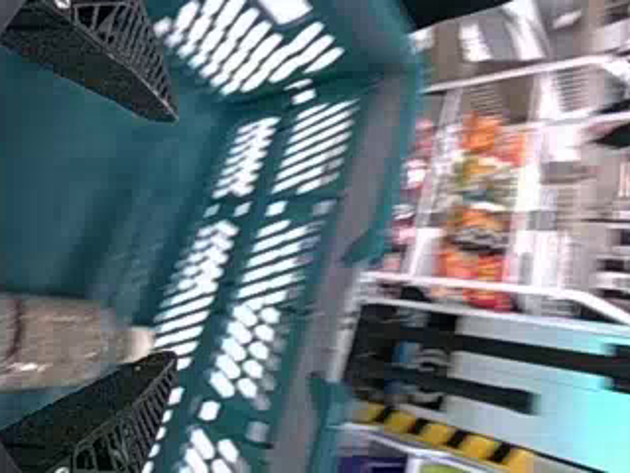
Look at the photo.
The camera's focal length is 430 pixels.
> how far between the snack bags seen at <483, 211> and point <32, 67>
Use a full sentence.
Point <32, 67> lies at a distance from the snack bags seen at <483, 211> of about 121.5 cm.
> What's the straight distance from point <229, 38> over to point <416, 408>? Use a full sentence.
In the real scene, point <229, 38> and point <416, 408> are separated by 199.9 cm, point to point.
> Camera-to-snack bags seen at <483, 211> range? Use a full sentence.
Seen from the camera, the snack bags seen at <483, 211> lie at a depth of 130.9 cm.
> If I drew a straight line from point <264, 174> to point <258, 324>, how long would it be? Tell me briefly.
Straight-line distance, point <264, 174> to point <258, 324>: 14.6 cm.
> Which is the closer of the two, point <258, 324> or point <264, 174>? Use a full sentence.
Comparing point <258, 324> and point <264, 174>, the smaller distance from the camera belongs to point <258, 324>.
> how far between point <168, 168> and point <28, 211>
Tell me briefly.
The Euclidean distance from point <168, 168> to point <28, 211> measures 12.7 cm.
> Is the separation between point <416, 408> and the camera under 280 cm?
yep
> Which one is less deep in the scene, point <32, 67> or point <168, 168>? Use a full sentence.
Of the two, point <32, 67> and point <168, 168>, the one nearest the camera is point <32, 67>.
